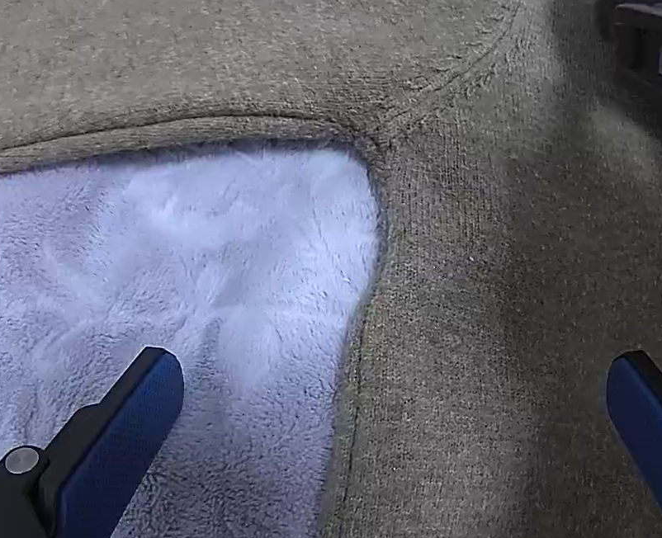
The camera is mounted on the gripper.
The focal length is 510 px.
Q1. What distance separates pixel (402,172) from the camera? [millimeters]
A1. 142 mm.

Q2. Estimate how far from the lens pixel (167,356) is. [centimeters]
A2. 11 cm.

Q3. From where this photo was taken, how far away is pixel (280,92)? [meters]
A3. 0.13 m.

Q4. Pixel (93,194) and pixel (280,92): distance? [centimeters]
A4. 6 cm.

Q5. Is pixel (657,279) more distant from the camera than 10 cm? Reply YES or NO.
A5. YES.

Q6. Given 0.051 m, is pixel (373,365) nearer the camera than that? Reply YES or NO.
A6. NO.

